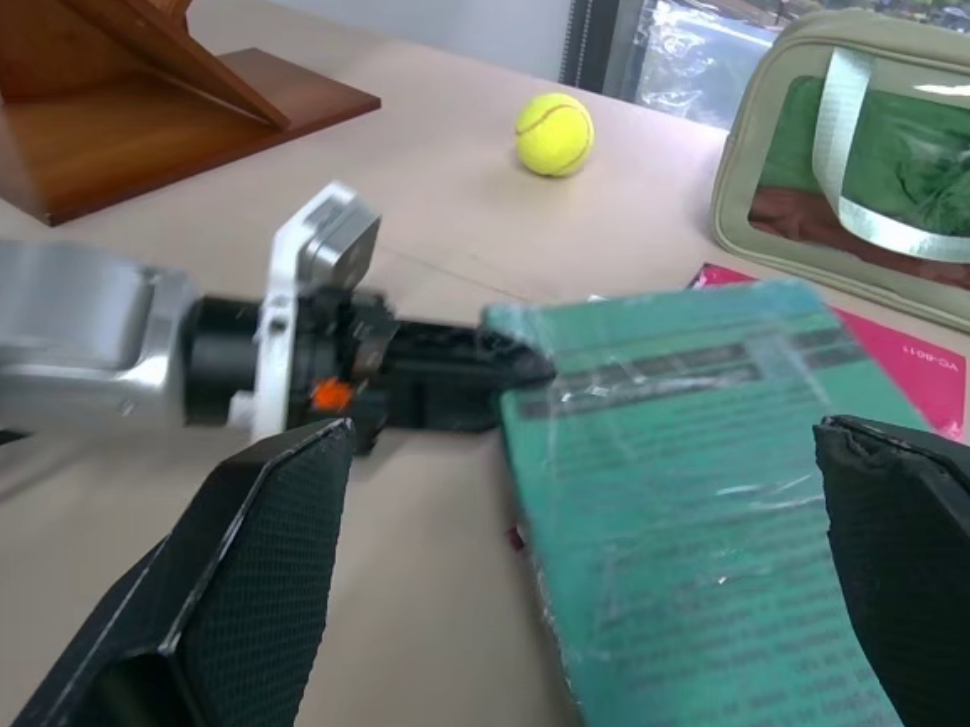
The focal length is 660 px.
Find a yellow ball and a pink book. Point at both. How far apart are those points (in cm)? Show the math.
Yellow ball: at (554, 126), depth ≈ 48.6 cm
Pink book: at (927, 370), depth ≈ 35.7 cm
Difference in the image plane ≈ 26.8 cm
Depth difference = 48.6 - 35.7 = 12.9 cm
Distance = sqrt(difference in the image plane^2 + depth difference^2) = sqrt(26.8^2 + 12.9^2) = 29.7 cm
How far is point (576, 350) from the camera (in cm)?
29.5
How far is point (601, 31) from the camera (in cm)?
80.8
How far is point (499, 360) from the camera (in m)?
0.271
